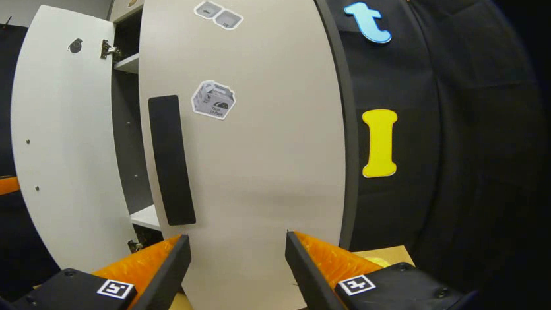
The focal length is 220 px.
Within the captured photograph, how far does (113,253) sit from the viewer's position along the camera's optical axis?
326 mm

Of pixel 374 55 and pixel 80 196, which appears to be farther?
pixel 374 55

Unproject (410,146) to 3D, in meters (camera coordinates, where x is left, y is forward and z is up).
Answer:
(-0.595, 0.783, 0.032)

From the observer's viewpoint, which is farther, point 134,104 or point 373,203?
point 373,203

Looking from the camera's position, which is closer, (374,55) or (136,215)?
(136,215)

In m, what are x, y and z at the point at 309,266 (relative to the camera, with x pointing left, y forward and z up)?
(-0.023, 0.103, -0.071)

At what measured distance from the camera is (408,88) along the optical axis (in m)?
0.746

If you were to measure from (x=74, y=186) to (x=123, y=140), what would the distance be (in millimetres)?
179

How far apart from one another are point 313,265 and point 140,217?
464mm

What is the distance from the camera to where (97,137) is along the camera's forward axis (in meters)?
0.326

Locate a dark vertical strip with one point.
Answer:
[171, 161]

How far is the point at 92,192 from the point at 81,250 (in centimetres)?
15.0

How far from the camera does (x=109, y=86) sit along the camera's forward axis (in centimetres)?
34.8

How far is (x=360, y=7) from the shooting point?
2.340 ft

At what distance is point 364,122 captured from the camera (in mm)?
801

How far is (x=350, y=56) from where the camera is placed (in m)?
0.764

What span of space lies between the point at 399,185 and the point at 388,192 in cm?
6.0

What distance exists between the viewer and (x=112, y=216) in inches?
13.76
